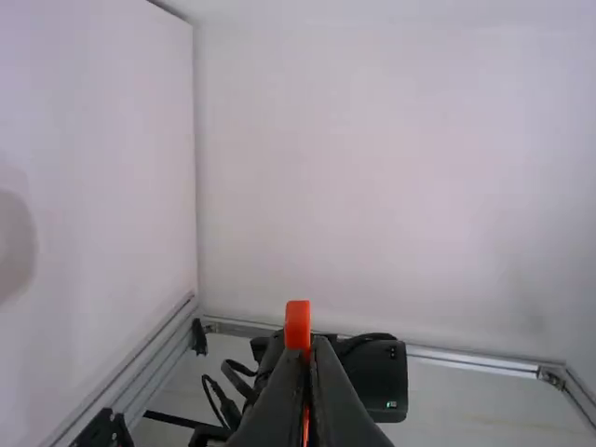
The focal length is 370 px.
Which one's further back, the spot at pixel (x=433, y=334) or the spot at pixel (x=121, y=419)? The spot at pixel (x=433, y=334)
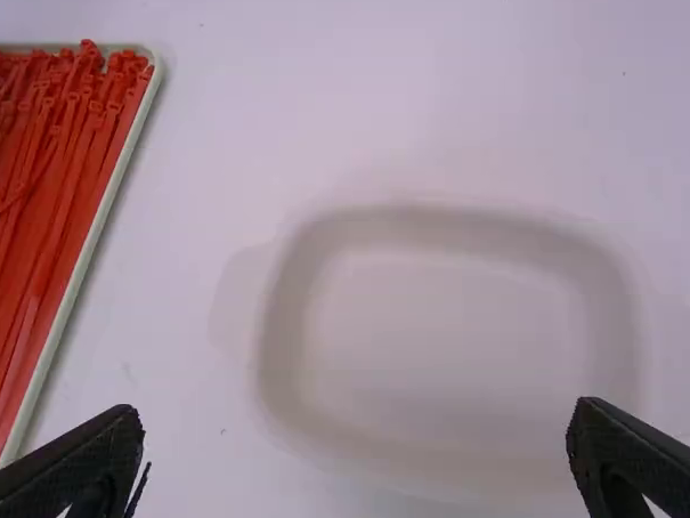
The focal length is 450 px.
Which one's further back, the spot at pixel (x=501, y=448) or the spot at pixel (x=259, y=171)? The spot at pixel (x=259, y=171)
